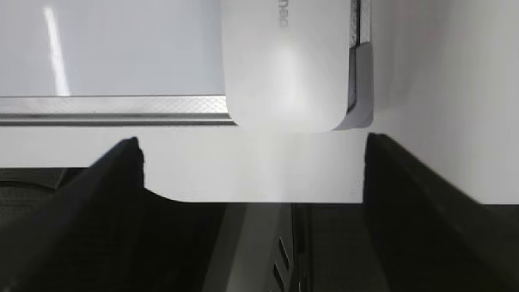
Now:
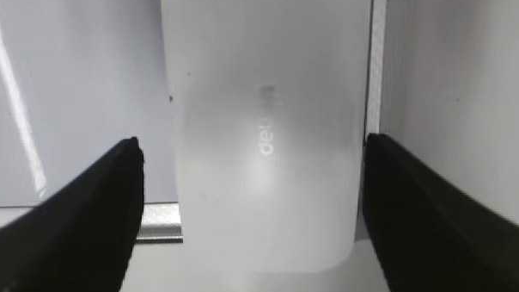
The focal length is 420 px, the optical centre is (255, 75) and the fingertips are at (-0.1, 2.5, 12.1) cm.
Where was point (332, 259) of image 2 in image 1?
[329, 122]
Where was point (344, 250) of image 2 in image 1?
[338, 115]
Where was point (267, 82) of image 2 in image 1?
out of view
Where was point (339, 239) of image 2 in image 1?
[335, 105]
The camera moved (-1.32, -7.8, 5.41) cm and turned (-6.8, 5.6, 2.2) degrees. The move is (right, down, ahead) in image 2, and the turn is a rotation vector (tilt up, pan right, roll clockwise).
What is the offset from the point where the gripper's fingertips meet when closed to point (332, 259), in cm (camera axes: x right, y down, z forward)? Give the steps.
Match in image 1: (329, 122)
Lens distortion: small
With the camera's turn undone = (329, 122) rotated by (6.8, -5.6, -2.2) degrees = (288, 70)
Disparity in y = 70 − 259 = -189 px
Pixels from centre = 70 − 75 = -5 px
Depth = (focal length × move down − pixels from centre × move ahead) / disparity = (420 × (-7.8) − (-5) × 5.41) / (-189) = (-3276 − (-27.05)) / (-189) = -3248.95 / (-189) = 17.2 cm
Right of the camera = (x − centre x) × depth / focal length = (332 − 255) × 17.2 / 420 = 3.2 cm
Down from the camera = (y − centre y) × depth / focal length = (259 − 75) × 17.2 / 420 = 7.5 cm
From the fingertips = (right, down, depth) − fingertips = (3.2, 7.5, 17.2) − (-0.1, 2.5, 12.1) = (3.3, 5.0, 5.1) cm
Would the fingertips close on that exact spot? no
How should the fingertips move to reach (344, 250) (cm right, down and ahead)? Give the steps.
Match in image 1: (338, 115)
Lens distortion: small
With the camera's turn undone = (338, 115) rotated by (6.8, -5.6, -2.2) degrees = (296, 62)
Disparity in y = 62 − 250 = -188 px
Pixels from centre = 62 − 75 = -13 px
Depth = (focal length × move down − pixels from centre × move ahead) / disparity = (420 × (-7.8) − (-13) × 5.41) / (-188) = (-3276 − (-70.33)) / (-188) = -3205.67 / (-188) = 17.1 cm
Right of the camera = (x − centre x) × depth / focal length = (344 − 255) × 17.1 / 420 = 3.6 cm
Down from the camera = (y − centre y) × depth / focal length = (250 − 75) × 17.1 / 420 = 7.1 cm
From the fingertips = (right, down, depth) − fingertips = (3.6, 7.1, 17.1) − (-0.1, 2.5, 12.1) = (3.7, 4.6, 5.0) cm
Would the fingertips close on that exact spot? no
